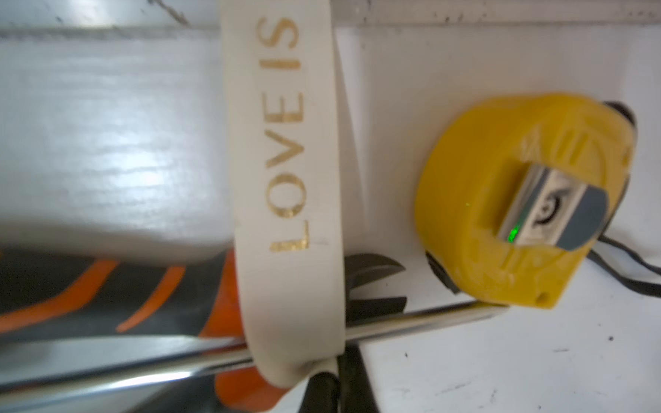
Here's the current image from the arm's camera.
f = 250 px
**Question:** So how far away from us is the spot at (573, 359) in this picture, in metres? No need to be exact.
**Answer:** The camera is 0.16 metres from the spot at (573, 359).

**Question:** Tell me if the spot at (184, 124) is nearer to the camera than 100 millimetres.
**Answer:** yes

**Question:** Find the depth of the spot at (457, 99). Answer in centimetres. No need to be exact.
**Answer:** The depth is 8 centimetres.

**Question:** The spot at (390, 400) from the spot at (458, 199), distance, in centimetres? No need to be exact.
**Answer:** It's about 12 centimetres.

